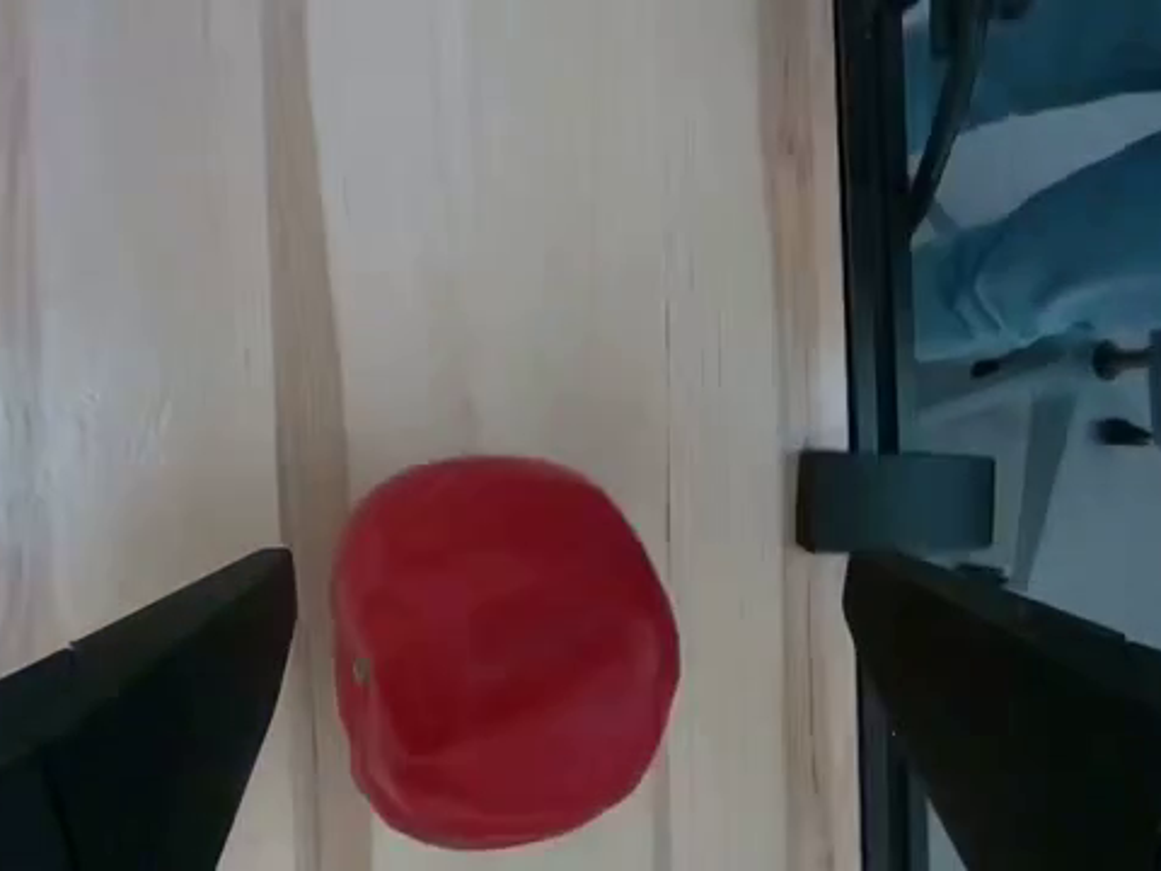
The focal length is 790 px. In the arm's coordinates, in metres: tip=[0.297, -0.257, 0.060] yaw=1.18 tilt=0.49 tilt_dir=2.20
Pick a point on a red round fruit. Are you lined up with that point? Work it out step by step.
Red round fruit: pixel (501, 608)
Spot straight below the gripper: (549, 570)
Offset right in the picture ≈ -0.008 m
Offset up in the picture ≈ -0.005 m
Picture right, in the arm's axes = (cos(yaw), sin(yaw)) = (cos(1.18), sin(1.18)) = (0.381, 0.925)
Picture up, in the arm's axes = (-sin(yaw), cos(yaw)) = (-0.925, 0.381)
Move = offset right · picture right + offset up · picture up = -0.008 · (0.381, 0.925) + (-0.005) · (-0.925, 0.381) = (0.002, -0.009) m
New position = tip + move = (0.297, -0.257) + (0.002, -0.009) = (0.299, -0.266) m
Length of the move = √(0.002² + (-0.009)²) = 0.009 m
Lined up (within 0.02 m)? 0.009 < 0.02, so yes
